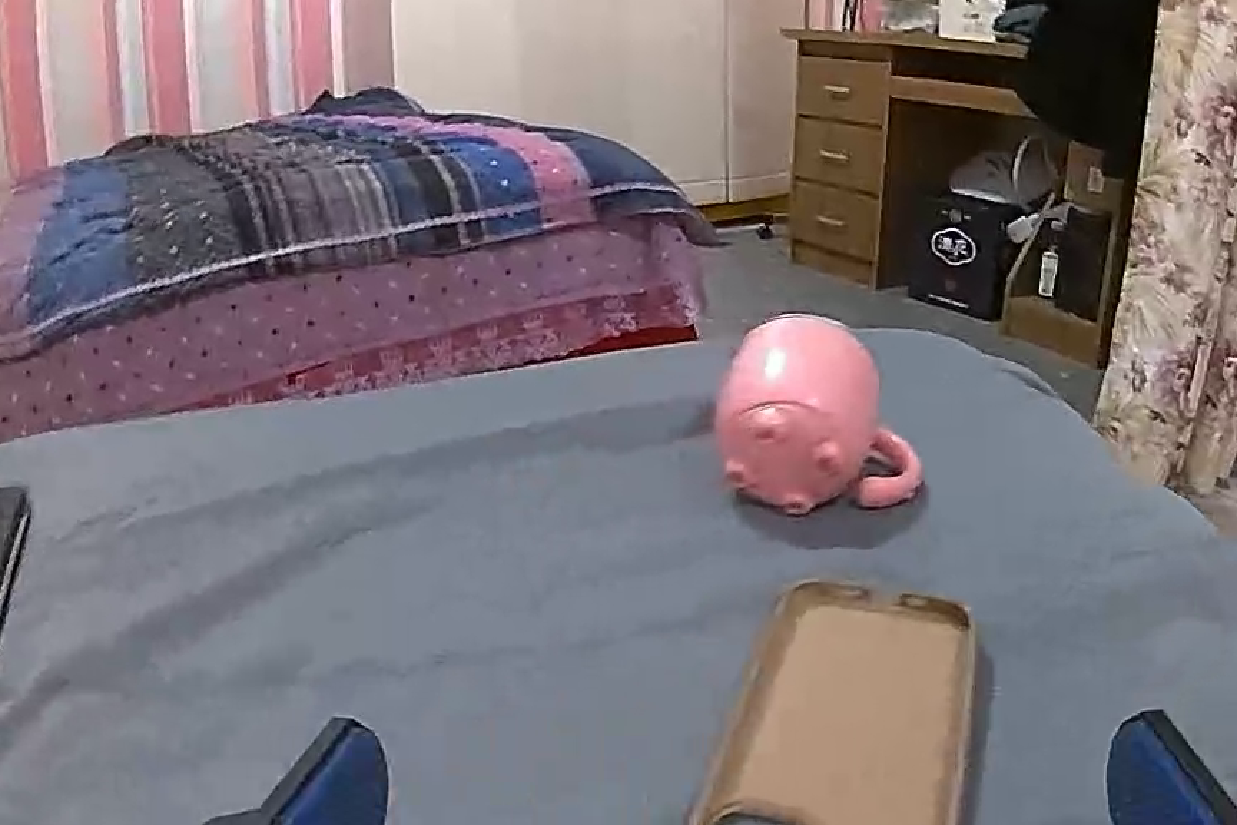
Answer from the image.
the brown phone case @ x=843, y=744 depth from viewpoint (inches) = 11
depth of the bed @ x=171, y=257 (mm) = 954
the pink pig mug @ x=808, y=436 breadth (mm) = 79
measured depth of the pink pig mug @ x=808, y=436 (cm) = 38
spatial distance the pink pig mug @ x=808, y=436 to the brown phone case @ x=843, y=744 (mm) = 146
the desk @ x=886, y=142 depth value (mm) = 2277
